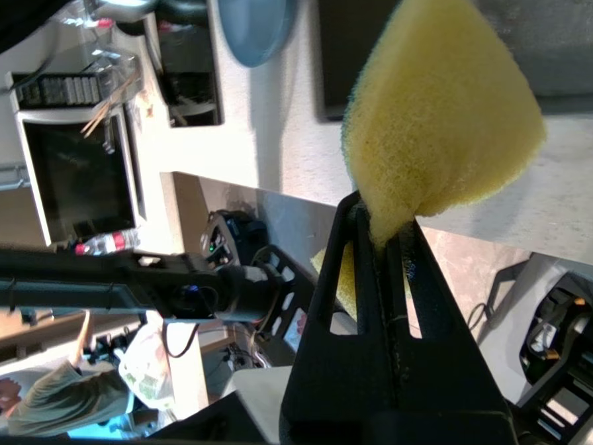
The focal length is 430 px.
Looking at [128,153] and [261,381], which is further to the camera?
[128,153]

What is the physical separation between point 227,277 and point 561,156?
479 millimetres

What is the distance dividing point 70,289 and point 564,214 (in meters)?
0.522

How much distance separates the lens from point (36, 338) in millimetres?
3264

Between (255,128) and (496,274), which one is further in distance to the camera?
(496,274)

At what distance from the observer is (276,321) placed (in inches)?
26.99

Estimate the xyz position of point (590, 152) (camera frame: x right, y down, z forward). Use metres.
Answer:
(0.192, -0.046, 0.261)

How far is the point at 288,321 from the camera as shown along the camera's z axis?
2.193 ft

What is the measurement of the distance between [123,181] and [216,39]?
81.6cm

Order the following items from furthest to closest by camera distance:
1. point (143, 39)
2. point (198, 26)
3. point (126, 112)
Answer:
point (126, 112) → point (143, 39) → point (198, 26)

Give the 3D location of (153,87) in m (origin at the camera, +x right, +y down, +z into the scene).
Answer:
(-0.346, -0.329, 1.068)

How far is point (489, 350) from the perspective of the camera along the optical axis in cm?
110.1

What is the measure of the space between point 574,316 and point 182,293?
0.861 m

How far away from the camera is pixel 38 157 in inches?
50.30

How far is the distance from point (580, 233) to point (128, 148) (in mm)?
1325

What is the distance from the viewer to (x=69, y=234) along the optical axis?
1.397 m

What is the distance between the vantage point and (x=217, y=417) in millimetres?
322

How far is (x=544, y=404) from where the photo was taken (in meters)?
0.840

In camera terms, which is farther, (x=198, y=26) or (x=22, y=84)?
(x=22, y=84)

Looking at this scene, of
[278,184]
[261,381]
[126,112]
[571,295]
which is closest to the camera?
[261,381]

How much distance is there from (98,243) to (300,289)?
1.022 m

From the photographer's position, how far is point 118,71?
1.203m

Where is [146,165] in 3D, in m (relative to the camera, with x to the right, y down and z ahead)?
(-0.442, -0.167, 1.303)
